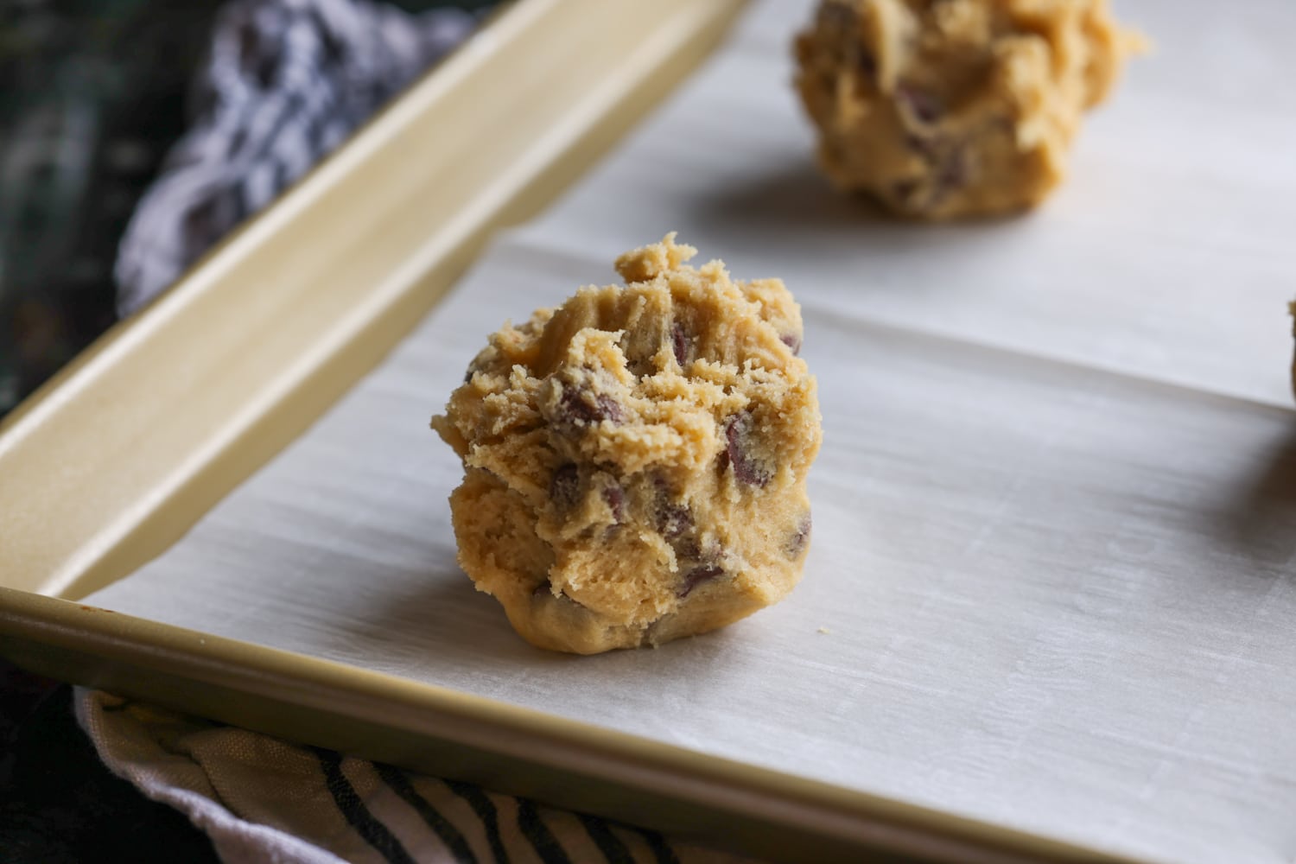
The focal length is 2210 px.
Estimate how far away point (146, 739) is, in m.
0.28
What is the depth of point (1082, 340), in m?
0.34
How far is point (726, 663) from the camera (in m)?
0.28
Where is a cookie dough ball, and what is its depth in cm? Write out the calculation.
Pixel: (638, 456)
Edges: (525, 635), (754, 282)
Size in the image = √((754 - 525)² + (635 - 282)²) = 421 px
Actual size ≈ 5.3 cm
Depth = focal length · actual size / size in the image = 2210 · 5.3 / 421 = 27.8 cm
